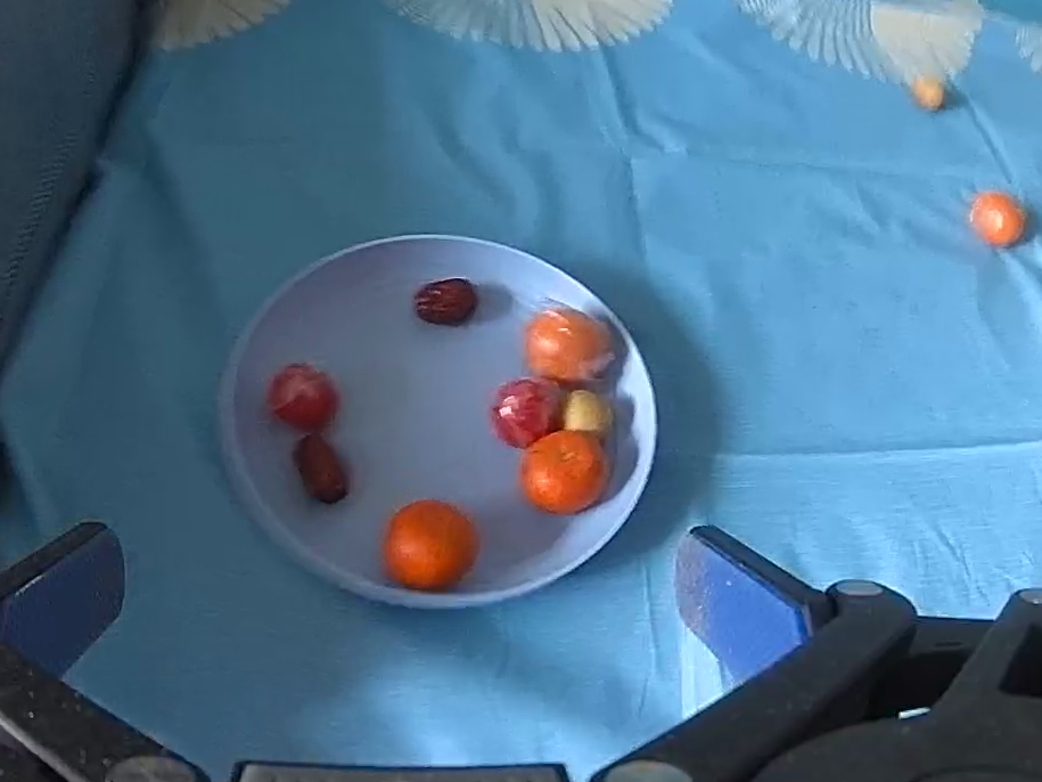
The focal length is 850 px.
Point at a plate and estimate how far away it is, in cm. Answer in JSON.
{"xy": [413, 429], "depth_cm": 39.7}
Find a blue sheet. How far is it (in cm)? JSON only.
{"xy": [869, 402], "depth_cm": 40.8}
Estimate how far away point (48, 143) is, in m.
0.45
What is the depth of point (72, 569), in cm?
11.7
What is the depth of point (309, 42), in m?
0.59
